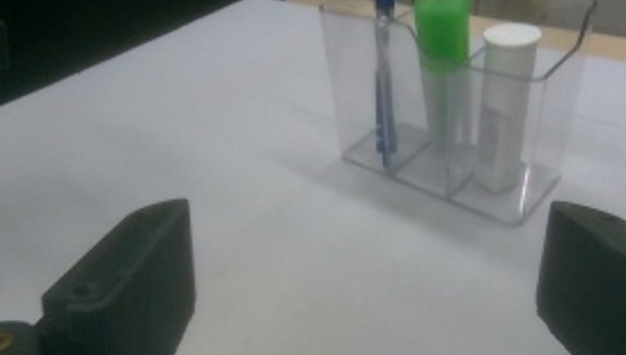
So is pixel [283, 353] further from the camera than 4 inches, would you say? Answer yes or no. yes
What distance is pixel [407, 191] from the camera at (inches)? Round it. Looks like 12 inches.
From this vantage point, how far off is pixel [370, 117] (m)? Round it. It's about 0.29 meters away.
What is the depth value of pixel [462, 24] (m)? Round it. That's 0.23 meters.
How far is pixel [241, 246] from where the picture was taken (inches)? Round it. The camera is 11 inches from pixel [241, 246].
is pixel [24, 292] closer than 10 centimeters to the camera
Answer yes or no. no
